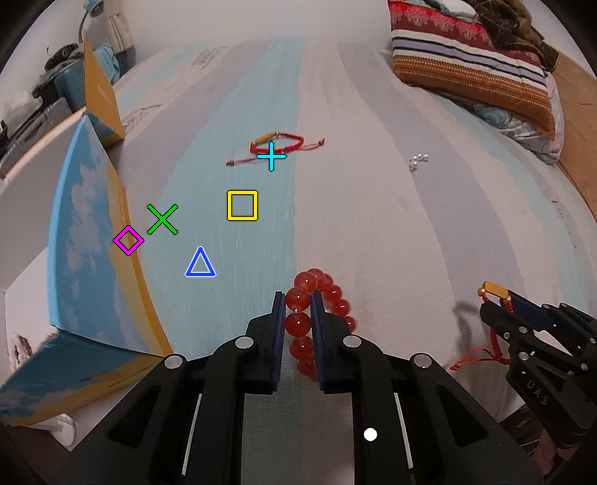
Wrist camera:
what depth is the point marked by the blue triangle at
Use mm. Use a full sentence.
The photo places the point marked by the blue triangle at a depth of 185 mm.
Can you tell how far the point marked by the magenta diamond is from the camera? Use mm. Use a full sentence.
The distance from the camera to the point marked by the magenta diamond is 176 mm.
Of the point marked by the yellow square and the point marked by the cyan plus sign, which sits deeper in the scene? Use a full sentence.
Depth comparison of the point marked by the yellow square and the point marked by the cyan plus sign: the farther is the point marked by the cyan plus sign.
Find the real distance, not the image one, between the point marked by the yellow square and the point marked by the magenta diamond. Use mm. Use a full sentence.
The real-world distance between the point marked by the yellow square and the point marked by the magenta diamond is approximately 120 mm.
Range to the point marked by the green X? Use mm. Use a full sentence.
The distance from the camera to the point marked by the green X is 205 mm.
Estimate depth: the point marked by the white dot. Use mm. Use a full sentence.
The point marked by the white dot is at a depth of 38 mm.
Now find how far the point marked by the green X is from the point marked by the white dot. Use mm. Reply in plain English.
Straight-line distance, the point marked by the white dot to the point marked by the green X: 239 mm.
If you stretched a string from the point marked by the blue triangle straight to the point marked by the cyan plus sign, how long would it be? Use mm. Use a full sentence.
From the point marked by the blue triangle to the point marked by the cyan plus sign it is 150 mm.
